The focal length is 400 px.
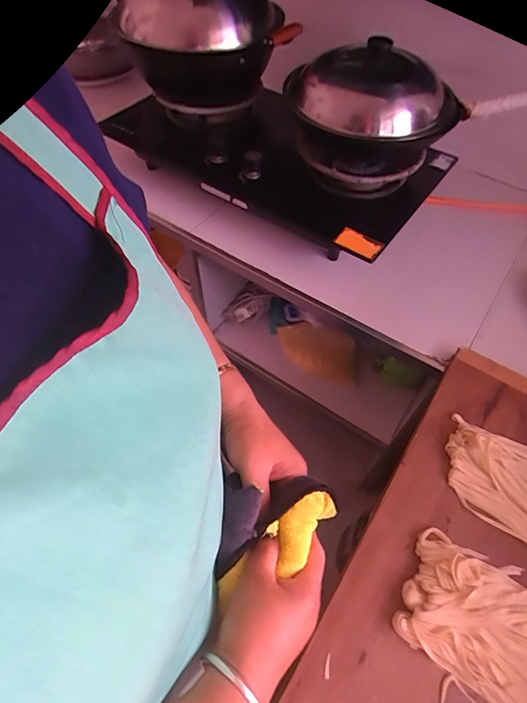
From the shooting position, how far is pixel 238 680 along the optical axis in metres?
0.257

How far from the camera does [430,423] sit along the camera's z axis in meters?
0.603

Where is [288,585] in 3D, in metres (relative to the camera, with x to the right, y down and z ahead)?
(0.019, 0.177, 0.306)

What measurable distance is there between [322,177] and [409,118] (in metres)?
0.182

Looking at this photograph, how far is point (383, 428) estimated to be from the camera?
1009 mm

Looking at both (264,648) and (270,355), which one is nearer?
(264,648)

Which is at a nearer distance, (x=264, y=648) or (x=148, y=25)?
(x=264, y=648)

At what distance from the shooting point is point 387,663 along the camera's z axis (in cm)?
43.8

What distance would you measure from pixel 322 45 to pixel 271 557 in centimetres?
92.8

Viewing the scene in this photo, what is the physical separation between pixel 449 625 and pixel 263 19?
3.298 feet

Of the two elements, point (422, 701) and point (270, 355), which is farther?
point (270, 355)

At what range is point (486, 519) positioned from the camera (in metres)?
0.523

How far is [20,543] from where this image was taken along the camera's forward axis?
0.125m

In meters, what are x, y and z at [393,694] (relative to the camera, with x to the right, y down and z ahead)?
(0.136, 0.358, 0.423)

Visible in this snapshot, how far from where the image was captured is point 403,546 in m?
0.502

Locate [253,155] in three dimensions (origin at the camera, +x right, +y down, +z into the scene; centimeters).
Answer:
(-1.9, -38.3, 79.1)

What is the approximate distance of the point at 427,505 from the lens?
1.737 feet

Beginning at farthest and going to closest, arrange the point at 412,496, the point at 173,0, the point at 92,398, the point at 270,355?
the point at 270,355
the point at 173,0
the point at 412,496
the point at 92,398

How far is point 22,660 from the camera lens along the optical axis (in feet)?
0.406

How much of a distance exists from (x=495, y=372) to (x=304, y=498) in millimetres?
480

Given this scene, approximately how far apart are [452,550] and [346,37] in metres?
0.879

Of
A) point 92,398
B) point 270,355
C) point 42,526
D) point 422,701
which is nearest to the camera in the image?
point 42,526

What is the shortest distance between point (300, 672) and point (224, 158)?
88.2 cm
